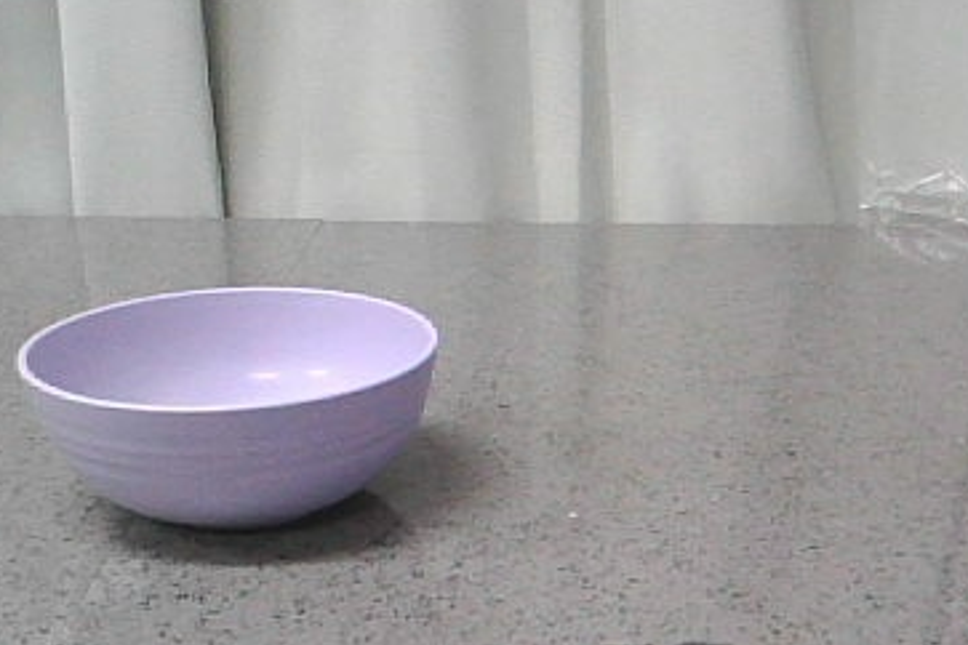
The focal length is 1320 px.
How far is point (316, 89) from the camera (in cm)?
87.2
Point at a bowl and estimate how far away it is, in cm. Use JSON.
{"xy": [270, 414], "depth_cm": 39.1}
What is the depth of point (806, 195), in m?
0.921
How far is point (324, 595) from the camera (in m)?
0.402
